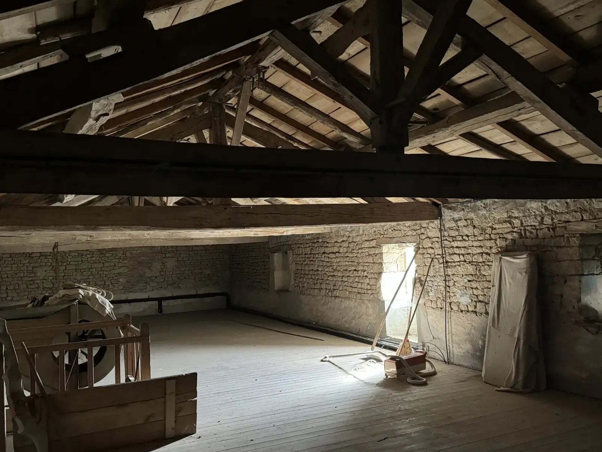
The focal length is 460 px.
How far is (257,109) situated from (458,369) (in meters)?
4.09

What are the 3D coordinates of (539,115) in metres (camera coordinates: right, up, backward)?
(1.93, 0.89, -3.86)

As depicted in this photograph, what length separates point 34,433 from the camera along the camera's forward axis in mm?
3176

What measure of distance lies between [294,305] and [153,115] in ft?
19.3

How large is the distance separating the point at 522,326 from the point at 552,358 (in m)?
0.50

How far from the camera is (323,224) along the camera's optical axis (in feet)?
18.9

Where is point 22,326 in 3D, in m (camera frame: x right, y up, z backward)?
(-2.93, -1.06, -4.70)

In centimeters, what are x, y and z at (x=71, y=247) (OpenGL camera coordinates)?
(-434, -40, -851)

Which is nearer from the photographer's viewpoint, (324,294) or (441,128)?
(441,128)

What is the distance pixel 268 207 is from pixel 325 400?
225cm

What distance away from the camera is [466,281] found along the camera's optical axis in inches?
233

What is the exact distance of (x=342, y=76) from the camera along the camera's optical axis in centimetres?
243

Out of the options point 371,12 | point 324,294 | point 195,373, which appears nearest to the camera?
point 371,12

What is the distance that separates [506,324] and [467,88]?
2.74 meters

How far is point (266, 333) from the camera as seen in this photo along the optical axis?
8735 millimetres

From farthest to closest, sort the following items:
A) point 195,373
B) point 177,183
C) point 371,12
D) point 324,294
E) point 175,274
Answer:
1. point 175,274
2. point 324,294
3. point 195,373
4. point 371,12
5. point 177,183

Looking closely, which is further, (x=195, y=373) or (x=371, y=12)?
(x=195, y=373)

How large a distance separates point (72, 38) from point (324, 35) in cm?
254

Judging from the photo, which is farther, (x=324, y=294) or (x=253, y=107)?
(x=324, y=294)

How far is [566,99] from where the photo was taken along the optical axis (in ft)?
9.78

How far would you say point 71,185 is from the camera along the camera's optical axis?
185 cm

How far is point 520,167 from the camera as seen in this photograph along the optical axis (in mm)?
2821

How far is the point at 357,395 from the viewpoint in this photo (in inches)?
194
